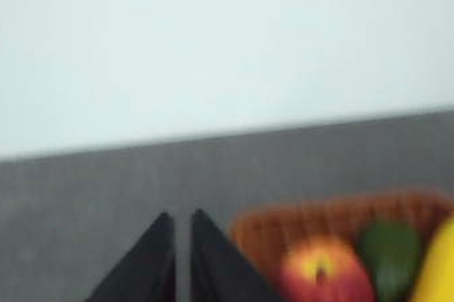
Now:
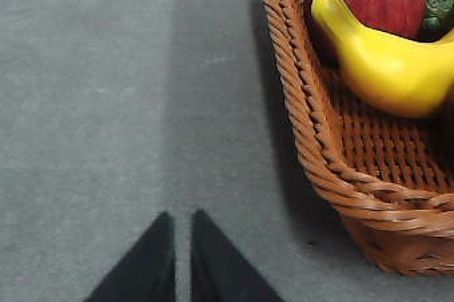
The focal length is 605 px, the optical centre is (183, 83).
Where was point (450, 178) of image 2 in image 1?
out of view
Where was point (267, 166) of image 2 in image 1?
out of view
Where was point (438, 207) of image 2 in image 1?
out of view
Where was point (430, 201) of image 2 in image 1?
out of view
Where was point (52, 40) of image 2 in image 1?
out of view
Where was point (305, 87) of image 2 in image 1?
out of view
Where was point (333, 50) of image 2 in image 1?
out of view
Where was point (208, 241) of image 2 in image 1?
on the gripper
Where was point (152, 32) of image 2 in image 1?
out of view
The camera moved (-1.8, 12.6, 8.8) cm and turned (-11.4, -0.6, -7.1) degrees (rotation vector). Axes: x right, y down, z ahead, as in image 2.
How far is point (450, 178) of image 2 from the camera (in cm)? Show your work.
Match in image 1: out of view, so can't triangulate
Depth by eye ~ 30.0 cm
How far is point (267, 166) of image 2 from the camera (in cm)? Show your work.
Match in image 1: out of view, so can't triangulate
Depth by eye ~ 31.4 cm
